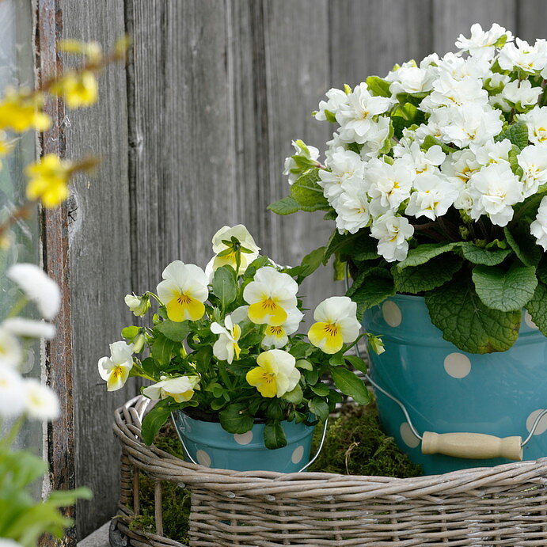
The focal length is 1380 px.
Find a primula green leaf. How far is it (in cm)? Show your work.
Pixel: (471, 319)
Endpoints: (427, 294), (513, 343)
Apparent size = √((513 − 427)² + (343 − 294)²) = 99 px
Real size ≈ 7.8 cm
Depth = focal length × real size ÷ apparent size = 1380 × 7.8 ÷ 99 = 108.7 cm
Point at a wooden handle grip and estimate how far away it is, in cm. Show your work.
Pixel: (472, 446)
Endpoints: (423, 442), (522, 450)
Apparent size = √((522 − 423)² + (450 − 442)²) = 99 px
Real size ≈ 8.0 cm
Depth = focal length × real size ÷ apparent size = 1380 × 8.0 ÷ 99 = 111.5 cm
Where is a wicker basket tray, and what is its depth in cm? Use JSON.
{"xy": [430, 513], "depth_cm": 105.1}
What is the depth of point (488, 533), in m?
1.056
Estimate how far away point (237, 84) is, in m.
1.390
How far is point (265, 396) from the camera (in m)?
1.054
